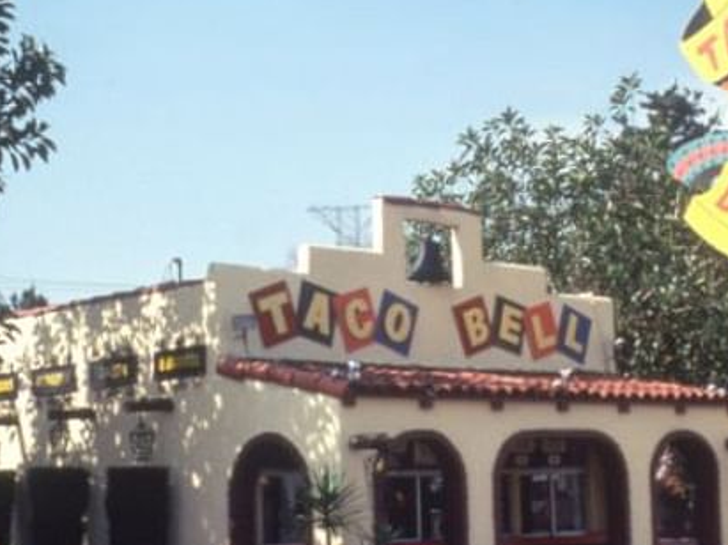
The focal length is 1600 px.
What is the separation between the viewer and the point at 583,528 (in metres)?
20.7

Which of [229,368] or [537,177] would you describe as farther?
[537,177]

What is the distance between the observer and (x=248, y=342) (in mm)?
18973

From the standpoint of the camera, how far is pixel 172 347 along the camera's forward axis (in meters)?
19.5

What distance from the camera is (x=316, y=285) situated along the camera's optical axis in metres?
19.5

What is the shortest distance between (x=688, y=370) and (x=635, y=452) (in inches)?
250

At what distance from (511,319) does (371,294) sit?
98.2 inches

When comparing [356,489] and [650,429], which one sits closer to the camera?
[356,489]

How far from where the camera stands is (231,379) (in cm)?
1862

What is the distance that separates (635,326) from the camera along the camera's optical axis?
26.2 metres

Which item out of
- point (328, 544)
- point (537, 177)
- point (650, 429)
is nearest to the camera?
point (328, 544)

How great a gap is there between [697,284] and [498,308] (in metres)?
5.27

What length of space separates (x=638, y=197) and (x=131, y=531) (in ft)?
37.1

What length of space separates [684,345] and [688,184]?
5.46m

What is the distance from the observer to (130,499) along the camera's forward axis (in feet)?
62.8

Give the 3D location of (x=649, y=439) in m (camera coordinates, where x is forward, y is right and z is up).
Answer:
(20.44, 3.68, -2.16)

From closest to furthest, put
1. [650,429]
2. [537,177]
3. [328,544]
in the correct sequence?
[328,544] < [650,429] < [537,177]

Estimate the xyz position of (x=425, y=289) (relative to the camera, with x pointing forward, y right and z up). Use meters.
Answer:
(20.79, 0.81, -0.22)

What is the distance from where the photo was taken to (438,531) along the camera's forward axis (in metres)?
19.2

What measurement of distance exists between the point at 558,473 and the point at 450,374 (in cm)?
206

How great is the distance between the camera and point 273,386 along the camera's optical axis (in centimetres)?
1806

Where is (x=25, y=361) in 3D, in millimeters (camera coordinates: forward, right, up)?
(21848, -4604, -1220)
